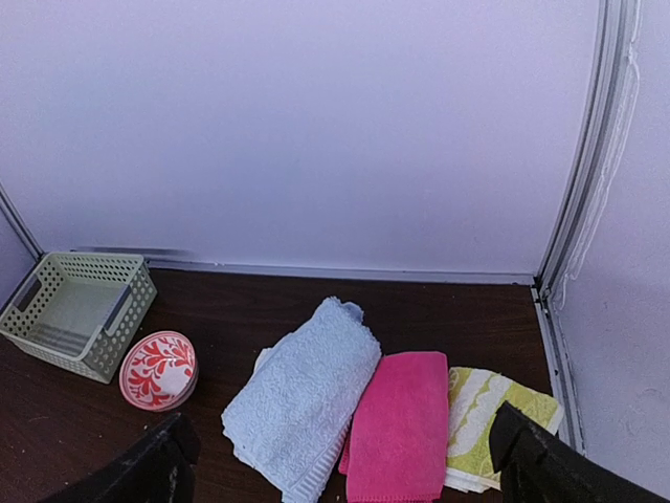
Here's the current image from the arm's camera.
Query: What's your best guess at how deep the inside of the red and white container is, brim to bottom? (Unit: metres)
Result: 0.045
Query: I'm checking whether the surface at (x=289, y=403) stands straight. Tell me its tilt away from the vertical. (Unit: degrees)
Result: 70
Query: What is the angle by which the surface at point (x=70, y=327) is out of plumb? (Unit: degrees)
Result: 89
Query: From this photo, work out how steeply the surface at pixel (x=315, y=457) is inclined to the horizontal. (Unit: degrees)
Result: 45
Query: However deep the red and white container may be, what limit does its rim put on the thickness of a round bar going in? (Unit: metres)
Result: 0.105
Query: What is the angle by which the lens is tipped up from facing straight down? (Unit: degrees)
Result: 48
